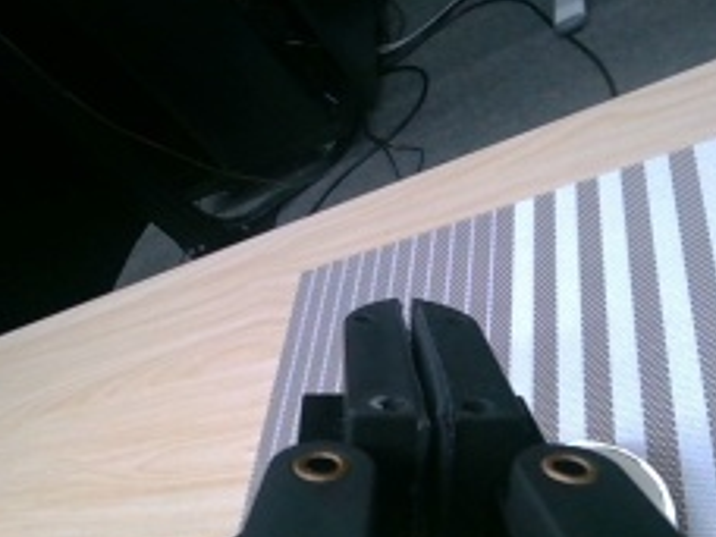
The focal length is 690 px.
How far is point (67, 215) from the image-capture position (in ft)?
5.355

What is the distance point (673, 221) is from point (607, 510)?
281 mm

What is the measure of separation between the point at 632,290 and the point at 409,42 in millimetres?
1793

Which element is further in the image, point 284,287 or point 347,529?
point 284,287

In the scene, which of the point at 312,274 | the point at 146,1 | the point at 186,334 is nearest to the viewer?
the point at 312,274

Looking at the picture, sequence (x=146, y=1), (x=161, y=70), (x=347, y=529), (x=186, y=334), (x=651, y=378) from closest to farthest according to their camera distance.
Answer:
(x=347, y=529), (x=651, y=378), (x=186, y=334), (x=146, y=1), (x=161, y=70)

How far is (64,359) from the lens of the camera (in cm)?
59.6

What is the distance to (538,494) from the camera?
65mm

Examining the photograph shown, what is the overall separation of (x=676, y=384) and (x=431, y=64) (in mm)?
1699

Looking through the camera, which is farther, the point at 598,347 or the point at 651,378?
the point at 598,347

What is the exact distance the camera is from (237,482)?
0.378m

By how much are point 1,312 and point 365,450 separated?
154.3cm

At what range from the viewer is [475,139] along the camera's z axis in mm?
1558

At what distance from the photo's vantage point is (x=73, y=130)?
1.545 metres

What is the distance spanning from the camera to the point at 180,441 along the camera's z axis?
0.429 metres

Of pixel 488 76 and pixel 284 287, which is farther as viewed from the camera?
pixel 488 76

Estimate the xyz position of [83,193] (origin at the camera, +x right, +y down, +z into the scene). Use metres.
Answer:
(-0.688, -0.187, 1.692)

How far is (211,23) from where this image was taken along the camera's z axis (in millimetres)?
1527

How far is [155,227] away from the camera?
1.846 meters

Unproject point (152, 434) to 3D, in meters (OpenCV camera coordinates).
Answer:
(-0.139, 0.113, 0.451)

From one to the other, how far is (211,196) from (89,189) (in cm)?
31.3

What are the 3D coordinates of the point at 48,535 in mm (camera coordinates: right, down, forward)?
(-213, 184, 453)

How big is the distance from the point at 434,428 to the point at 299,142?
1747 millimetres
